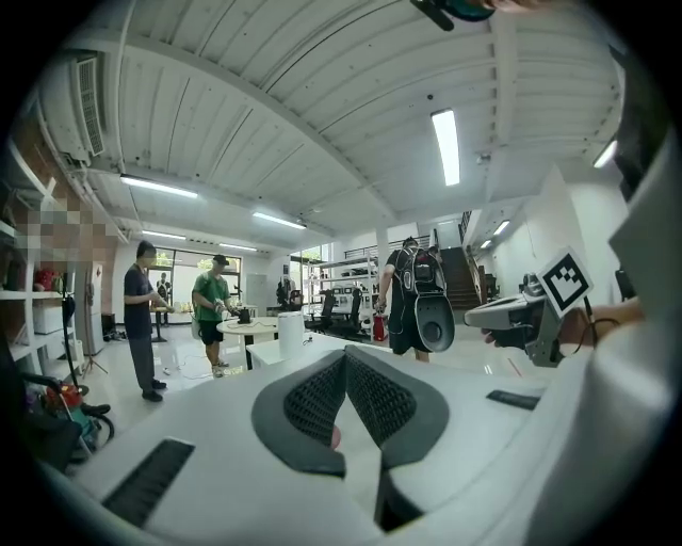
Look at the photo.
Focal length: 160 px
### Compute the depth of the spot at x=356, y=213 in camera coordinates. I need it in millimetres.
3378

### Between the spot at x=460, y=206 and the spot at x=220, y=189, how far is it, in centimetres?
436.7

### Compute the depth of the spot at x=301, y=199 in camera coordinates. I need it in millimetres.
2703

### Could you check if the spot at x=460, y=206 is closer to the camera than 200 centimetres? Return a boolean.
false

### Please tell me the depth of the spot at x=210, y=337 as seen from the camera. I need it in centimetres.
159.9

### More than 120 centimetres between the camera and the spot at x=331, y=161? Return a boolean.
true

